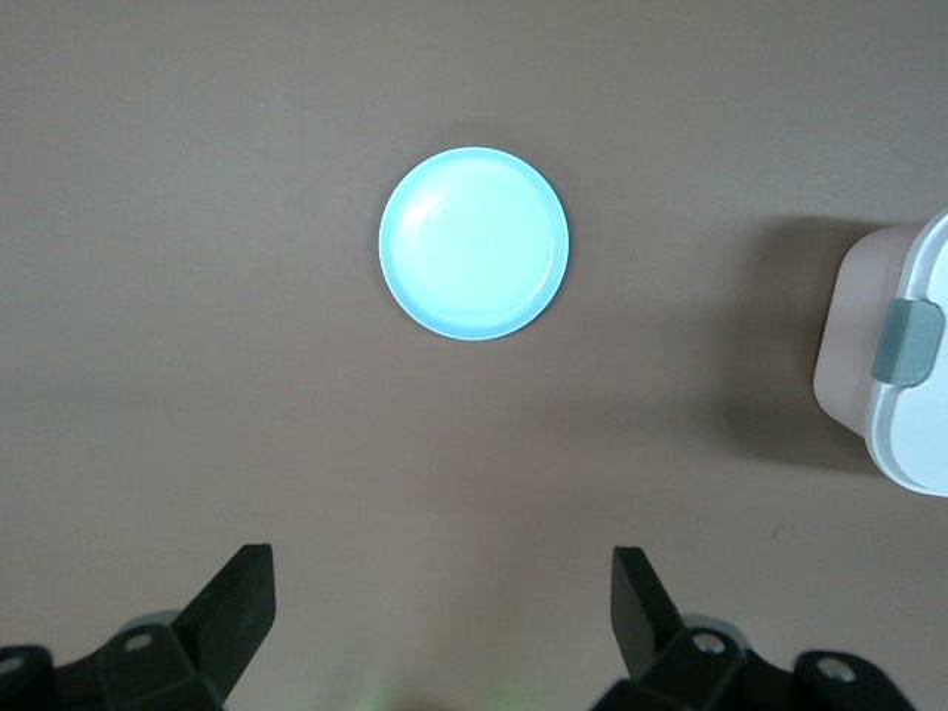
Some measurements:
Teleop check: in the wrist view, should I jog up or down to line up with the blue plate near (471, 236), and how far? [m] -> Looks like 0.151 m up.
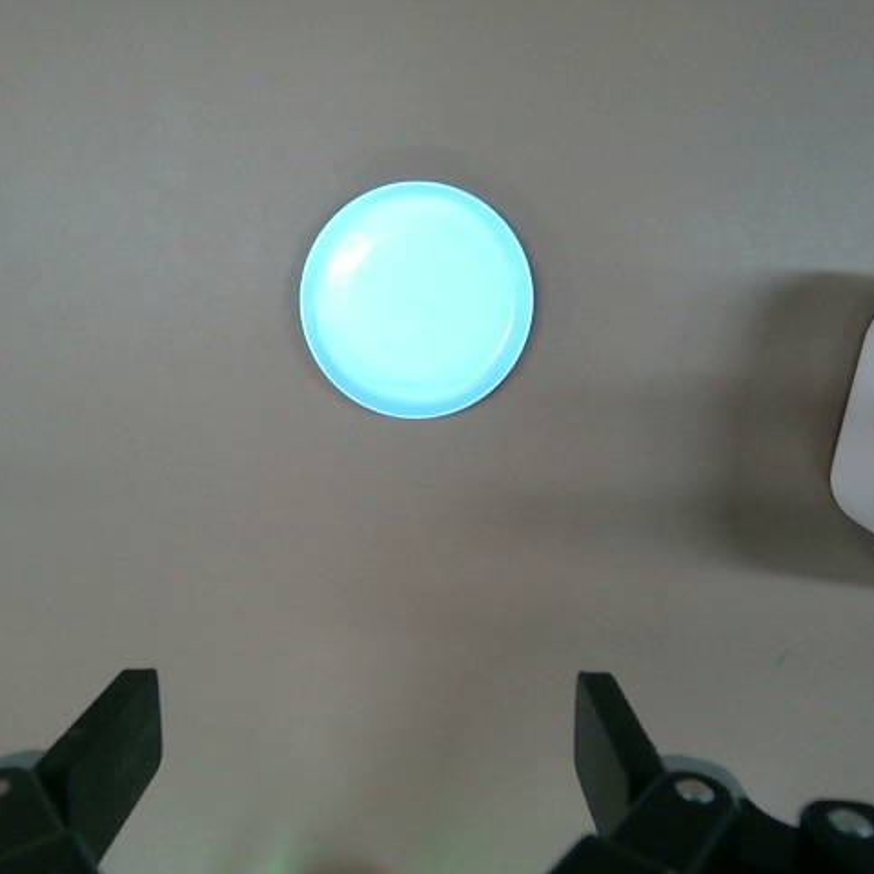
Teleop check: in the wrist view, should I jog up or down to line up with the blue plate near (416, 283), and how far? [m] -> Looks like 0.156 m up.
